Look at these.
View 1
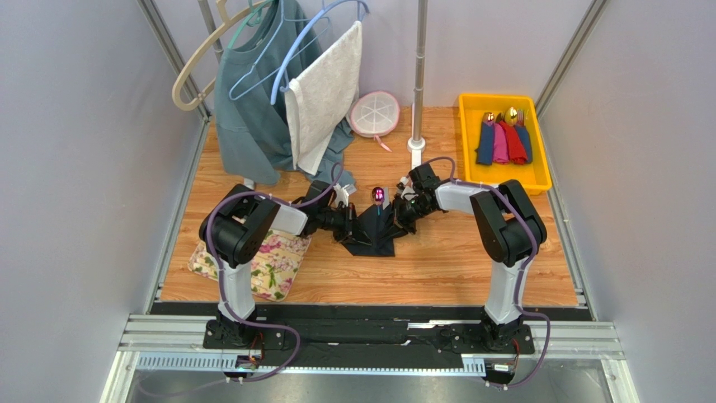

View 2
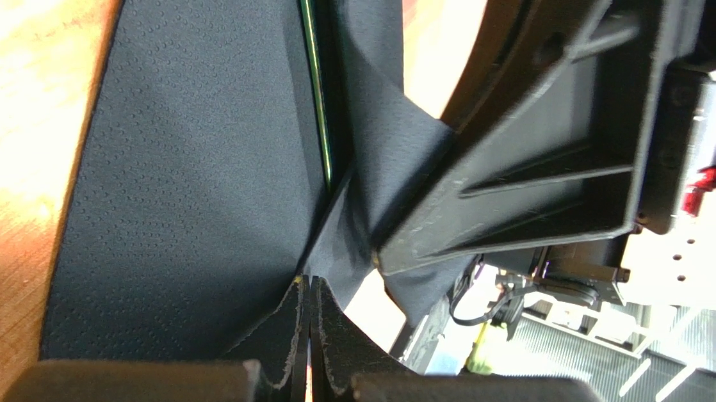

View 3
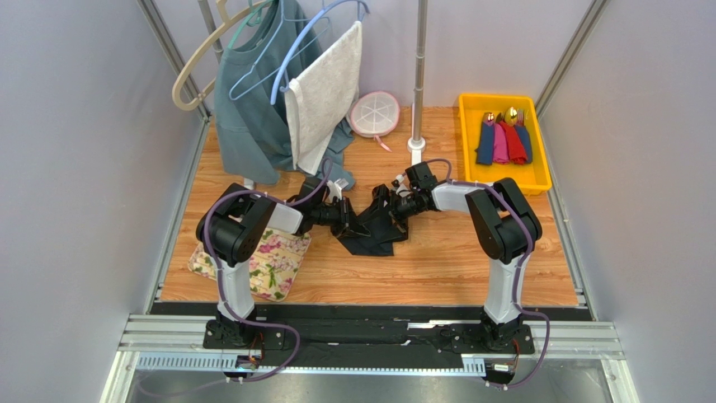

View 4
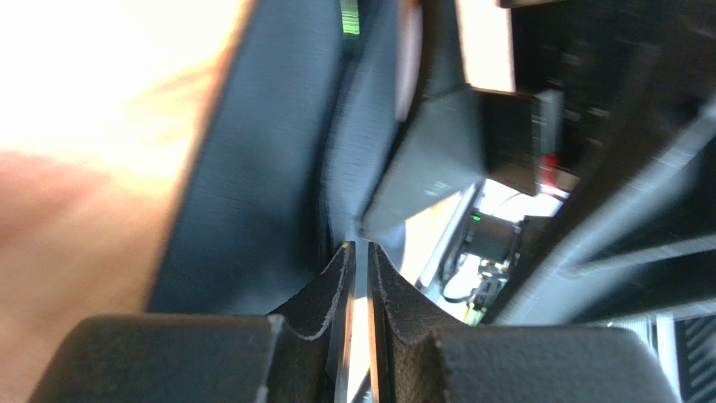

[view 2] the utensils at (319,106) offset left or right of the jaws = 0.3 cm right.
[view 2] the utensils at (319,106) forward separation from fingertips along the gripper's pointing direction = 2.8 cm.
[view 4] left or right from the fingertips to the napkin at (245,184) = Left.
